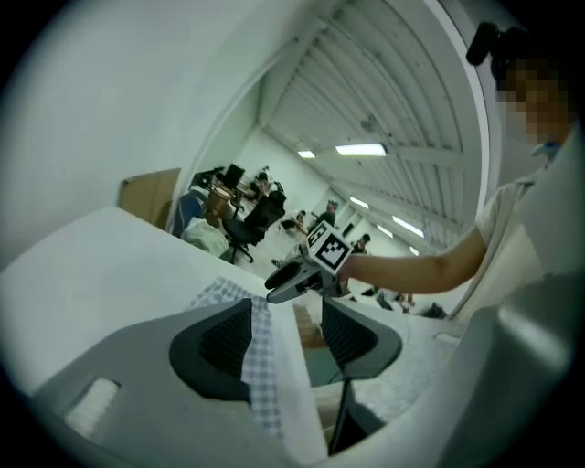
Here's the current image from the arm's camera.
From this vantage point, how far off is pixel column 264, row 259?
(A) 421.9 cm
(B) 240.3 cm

B

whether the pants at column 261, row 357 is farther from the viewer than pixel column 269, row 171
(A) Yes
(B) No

B

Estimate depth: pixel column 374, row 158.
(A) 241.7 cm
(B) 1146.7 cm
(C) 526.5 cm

A

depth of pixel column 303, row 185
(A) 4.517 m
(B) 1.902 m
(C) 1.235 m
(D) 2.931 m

A

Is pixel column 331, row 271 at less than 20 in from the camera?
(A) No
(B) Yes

B

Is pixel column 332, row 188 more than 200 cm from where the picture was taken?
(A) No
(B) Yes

B

